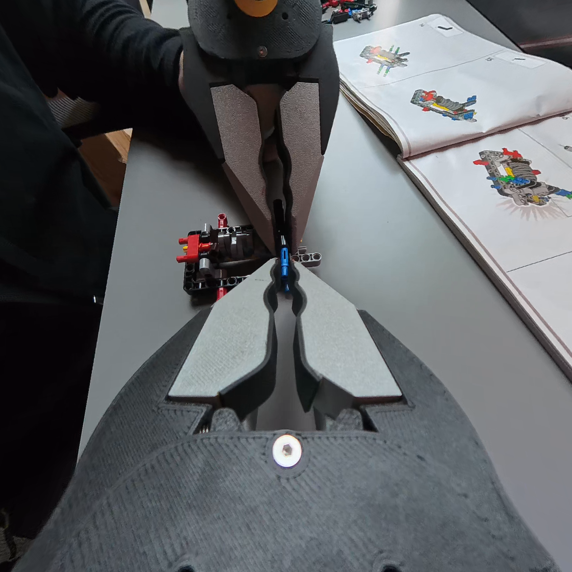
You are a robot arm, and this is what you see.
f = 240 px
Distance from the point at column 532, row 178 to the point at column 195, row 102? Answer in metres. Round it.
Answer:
Around 0.26m.
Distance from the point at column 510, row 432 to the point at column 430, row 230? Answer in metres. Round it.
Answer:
Around 0.14m.
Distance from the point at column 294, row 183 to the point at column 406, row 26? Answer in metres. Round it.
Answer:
Around 0.40m.
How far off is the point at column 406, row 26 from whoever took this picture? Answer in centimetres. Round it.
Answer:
Somewhere near 34cm.
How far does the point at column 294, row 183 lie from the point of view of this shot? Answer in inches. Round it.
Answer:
It's roughly 6in from the lens.
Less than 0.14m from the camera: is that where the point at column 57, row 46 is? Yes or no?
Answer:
No.
